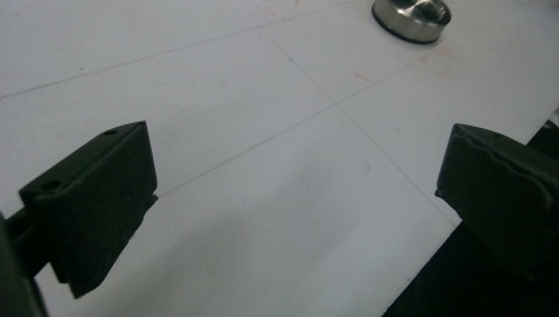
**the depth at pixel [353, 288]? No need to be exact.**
138 mm

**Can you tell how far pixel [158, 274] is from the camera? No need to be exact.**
122 mm

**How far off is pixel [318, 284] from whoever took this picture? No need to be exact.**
135 mm

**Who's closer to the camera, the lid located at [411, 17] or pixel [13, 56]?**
pixel [13, 56]

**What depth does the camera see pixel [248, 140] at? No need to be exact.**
169 mm

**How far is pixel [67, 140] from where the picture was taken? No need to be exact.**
145 mm

